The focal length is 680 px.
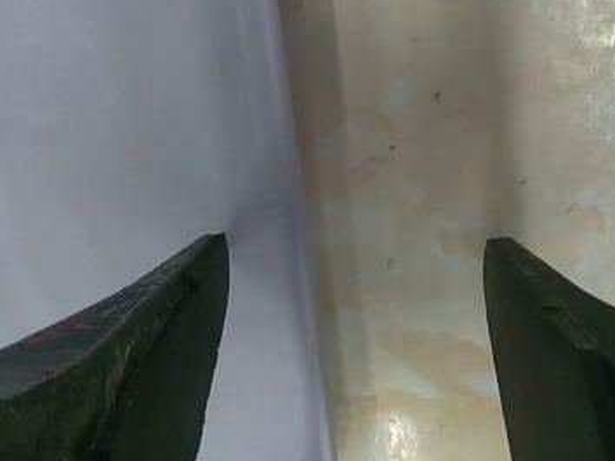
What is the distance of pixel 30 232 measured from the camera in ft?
0.535

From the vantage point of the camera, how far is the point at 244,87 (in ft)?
0.463

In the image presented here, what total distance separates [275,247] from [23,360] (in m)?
0.072

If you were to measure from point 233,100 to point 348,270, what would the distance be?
0.046 metres

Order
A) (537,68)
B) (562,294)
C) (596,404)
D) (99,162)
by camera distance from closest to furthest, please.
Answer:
(596,404) < (562,294) < (537,68) < (99,162)

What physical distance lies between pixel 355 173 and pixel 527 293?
0.159ft

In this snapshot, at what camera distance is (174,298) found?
0.375ft

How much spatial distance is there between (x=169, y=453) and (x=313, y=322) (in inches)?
2.23

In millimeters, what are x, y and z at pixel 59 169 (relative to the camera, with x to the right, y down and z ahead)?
(-54, -14, 156)

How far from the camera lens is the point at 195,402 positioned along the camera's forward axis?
0.419ft

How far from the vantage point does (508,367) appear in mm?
128

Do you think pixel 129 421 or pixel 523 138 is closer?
pixel 129 421

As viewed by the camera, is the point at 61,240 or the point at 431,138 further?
the point at 61,240

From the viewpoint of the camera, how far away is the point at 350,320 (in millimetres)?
162

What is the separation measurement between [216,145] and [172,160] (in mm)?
11

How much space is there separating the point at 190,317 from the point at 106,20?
64mm

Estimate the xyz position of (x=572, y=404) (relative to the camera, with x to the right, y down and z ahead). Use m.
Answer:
(0.036, 0.024, 0.091)

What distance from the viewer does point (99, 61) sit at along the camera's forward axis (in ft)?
0.472

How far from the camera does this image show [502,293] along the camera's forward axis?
0.430ft

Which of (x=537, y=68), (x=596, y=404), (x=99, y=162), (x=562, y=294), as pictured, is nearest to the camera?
(x=596, y=404)

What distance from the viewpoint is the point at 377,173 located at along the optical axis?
5.75 inches

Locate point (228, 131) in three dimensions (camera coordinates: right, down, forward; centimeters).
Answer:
(-1.7, -2.1, 14.5)
